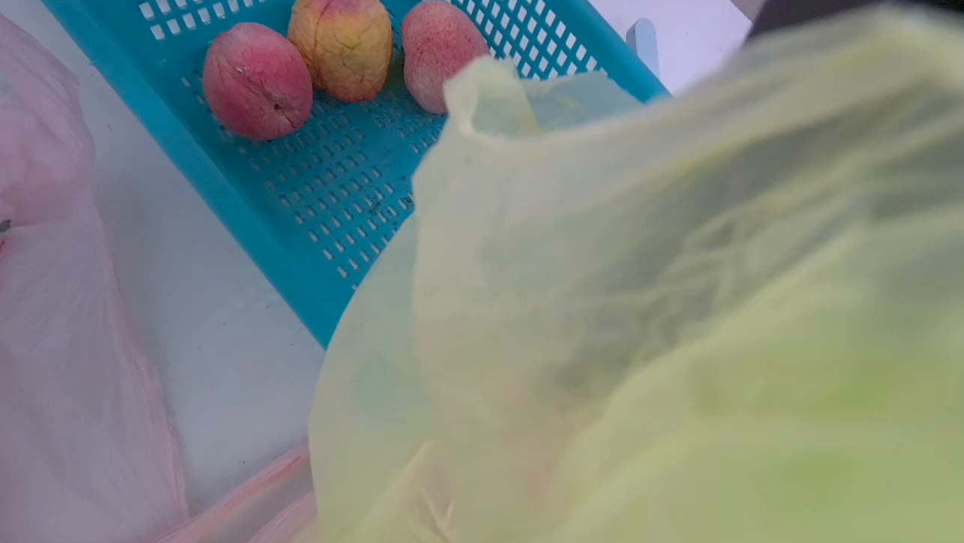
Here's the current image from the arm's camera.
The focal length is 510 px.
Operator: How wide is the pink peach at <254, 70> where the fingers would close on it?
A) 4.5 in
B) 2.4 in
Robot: B)
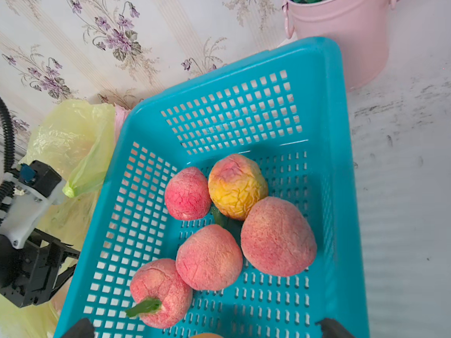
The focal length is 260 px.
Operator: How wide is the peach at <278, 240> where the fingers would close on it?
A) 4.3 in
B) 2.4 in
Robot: B)
